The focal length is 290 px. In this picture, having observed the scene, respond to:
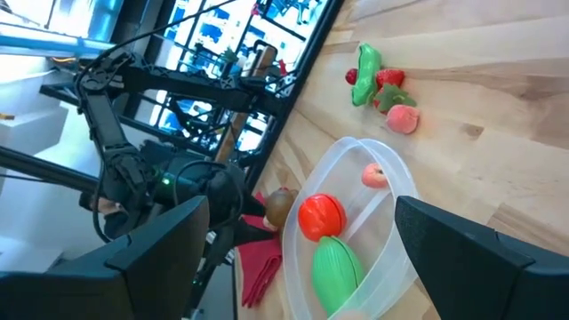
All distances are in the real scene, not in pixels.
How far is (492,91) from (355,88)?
0.18 meters

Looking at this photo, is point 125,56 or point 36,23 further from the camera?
point 36,23

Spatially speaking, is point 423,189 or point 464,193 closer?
point 464,193

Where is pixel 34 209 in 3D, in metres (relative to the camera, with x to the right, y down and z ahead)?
(-2.898, 0.598, 3.343)

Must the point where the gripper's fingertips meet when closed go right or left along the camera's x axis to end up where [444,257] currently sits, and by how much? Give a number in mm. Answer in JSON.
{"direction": "right", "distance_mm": 35}

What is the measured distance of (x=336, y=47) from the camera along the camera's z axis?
60.3 centimetres

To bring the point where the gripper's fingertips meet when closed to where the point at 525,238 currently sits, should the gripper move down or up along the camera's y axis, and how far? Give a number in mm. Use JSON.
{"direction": "down", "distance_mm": 31}

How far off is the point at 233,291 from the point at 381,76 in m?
0.53

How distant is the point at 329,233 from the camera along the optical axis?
1.019 feet

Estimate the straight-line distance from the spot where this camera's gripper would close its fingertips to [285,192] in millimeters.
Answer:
375

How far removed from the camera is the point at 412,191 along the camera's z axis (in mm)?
215

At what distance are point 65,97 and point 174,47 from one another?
2416 millimetres

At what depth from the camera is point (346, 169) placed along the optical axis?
0.33 m

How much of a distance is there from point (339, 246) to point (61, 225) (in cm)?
419.2

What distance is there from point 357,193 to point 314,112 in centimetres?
28.2

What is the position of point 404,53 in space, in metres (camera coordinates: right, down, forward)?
(0.153, -0.132, 0.365)

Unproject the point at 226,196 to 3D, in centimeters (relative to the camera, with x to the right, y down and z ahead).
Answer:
(-8.8, 6.0, 44.8)

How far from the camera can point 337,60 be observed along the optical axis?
22.42 inches

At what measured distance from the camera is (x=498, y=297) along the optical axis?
65 mm

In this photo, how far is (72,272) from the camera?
0.175 feet

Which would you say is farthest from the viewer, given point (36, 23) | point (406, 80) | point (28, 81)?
point (28, 81)

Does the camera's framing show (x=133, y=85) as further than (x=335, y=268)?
Yes

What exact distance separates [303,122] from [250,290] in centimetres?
33.9

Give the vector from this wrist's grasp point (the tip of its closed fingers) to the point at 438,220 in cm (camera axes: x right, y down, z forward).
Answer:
(3.5, 0.0, -2.5)

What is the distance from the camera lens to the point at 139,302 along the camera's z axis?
2.45 inches

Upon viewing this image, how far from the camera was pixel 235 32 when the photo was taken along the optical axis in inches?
149.47

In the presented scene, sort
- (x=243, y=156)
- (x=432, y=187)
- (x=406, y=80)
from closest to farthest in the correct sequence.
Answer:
(x=432, y=187) → (x=406, y=80) → (x=243, y=156)
